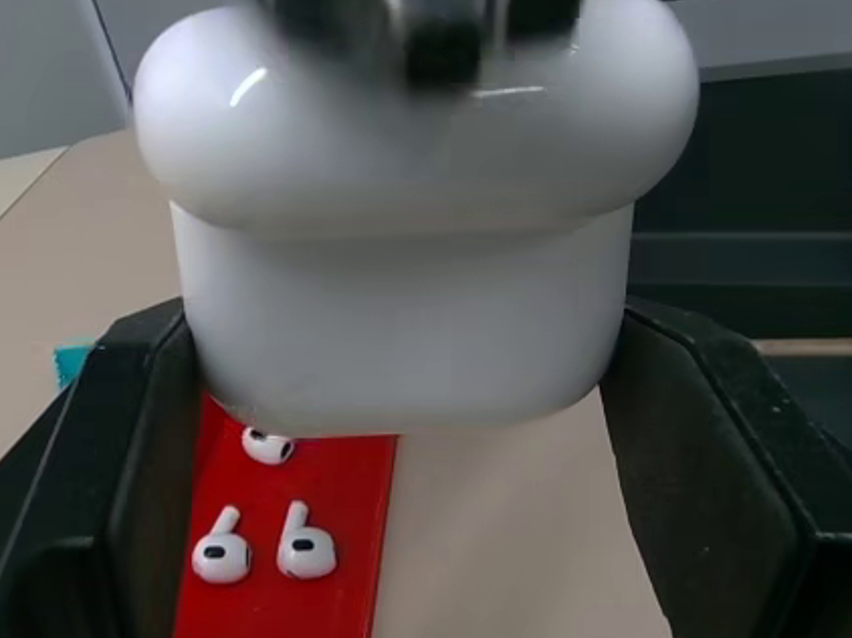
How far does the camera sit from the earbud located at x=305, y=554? Depth: 23.1 centimeters.
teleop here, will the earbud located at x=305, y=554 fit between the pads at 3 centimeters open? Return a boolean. true
